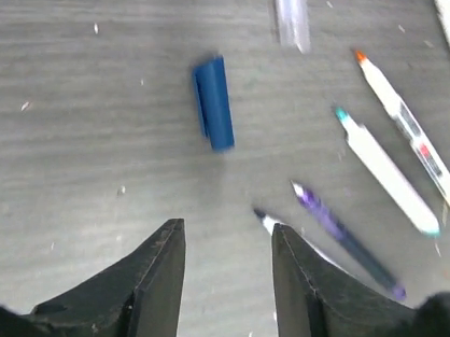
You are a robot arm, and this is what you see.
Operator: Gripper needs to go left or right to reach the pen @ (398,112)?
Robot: right
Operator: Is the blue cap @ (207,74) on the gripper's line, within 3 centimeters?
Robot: yes
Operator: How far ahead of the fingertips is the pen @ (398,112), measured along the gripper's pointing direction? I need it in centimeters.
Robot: 9.0
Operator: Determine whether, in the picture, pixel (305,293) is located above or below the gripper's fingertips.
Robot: below
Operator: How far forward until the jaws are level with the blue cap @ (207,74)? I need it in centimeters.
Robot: 6.9
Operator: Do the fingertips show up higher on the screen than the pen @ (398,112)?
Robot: no
